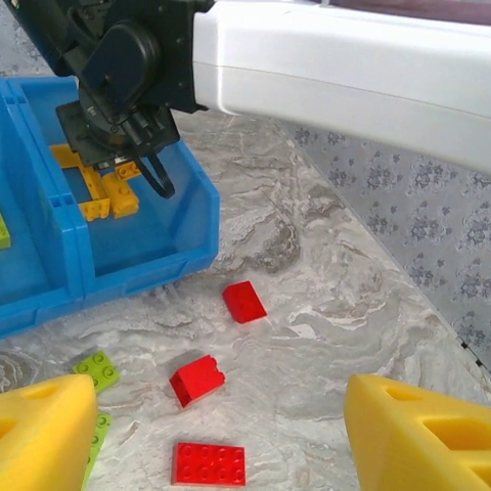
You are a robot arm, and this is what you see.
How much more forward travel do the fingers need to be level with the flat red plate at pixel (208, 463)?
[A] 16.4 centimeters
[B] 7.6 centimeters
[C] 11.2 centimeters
A
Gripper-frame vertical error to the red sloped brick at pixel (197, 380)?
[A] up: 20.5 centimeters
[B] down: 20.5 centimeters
B
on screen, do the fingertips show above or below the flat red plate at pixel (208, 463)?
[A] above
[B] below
A
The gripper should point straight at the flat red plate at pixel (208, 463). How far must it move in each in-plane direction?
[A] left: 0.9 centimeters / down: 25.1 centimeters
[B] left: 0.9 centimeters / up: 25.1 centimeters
A
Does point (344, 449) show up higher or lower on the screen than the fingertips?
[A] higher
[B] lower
B
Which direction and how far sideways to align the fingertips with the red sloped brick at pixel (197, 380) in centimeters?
left: 2.0 centimeters
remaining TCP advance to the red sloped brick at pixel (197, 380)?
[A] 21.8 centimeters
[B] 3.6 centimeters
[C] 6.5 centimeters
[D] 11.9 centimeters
A
